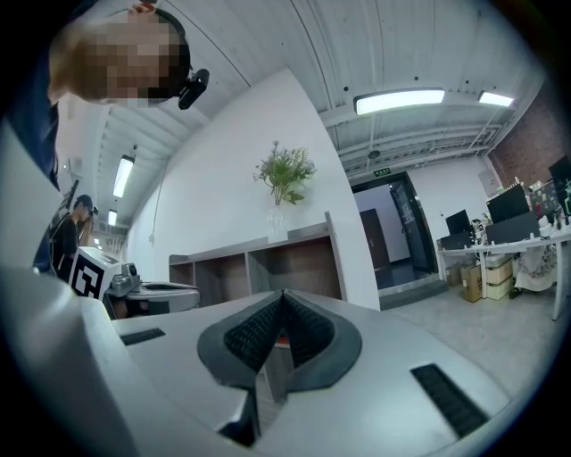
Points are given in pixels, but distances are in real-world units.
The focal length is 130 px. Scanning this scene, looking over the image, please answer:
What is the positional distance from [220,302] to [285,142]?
0.84 metres

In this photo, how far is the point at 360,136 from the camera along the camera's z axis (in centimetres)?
174.7

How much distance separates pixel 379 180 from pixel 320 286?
11.209ft

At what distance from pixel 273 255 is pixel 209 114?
1.69 meters

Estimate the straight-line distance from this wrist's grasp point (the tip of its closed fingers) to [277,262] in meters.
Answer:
0.40

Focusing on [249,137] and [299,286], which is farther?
[249,137]

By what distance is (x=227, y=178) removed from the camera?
726 mm

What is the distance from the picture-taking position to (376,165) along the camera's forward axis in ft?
8.09

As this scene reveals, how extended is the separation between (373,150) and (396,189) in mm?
1950

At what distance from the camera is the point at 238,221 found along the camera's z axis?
61.9cm

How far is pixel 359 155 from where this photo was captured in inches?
79.23

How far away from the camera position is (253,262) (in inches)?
16.33

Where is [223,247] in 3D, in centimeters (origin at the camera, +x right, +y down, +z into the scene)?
(-30.8, 10.5, 62.8)

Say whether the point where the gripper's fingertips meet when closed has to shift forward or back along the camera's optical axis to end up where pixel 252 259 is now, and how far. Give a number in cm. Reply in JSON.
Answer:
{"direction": "forward", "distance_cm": 30.7}

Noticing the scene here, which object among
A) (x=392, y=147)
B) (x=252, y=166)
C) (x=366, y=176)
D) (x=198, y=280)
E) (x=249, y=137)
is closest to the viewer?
(x=198, y=280)

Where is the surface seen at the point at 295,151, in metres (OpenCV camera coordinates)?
(0.032, -0.244, 0.406)

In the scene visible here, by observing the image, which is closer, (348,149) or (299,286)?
(299,286)

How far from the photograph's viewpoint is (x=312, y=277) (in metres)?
0.44

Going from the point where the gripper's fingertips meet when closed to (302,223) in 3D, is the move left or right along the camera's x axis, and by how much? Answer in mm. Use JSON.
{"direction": "right", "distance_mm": 65}

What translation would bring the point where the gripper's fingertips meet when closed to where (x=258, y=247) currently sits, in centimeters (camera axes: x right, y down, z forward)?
(-7.6, 1.1, 29.0)

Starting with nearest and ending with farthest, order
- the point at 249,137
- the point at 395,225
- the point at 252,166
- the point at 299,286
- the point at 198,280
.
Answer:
the point at 299,286 → the point at 198,280 → the point at 252,166 → the point at 249,137 → the point at 395,225

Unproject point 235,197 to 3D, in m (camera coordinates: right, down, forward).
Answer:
(-0.262, -0.148, 0.664)

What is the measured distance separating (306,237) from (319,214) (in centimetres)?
16.0

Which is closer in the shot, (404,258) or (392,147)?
(392,147)

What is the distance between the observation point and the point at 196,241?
29.28 inches

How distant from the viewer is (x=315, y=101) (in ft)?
4.17

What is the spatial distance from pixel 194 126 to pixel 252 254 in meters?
1.92
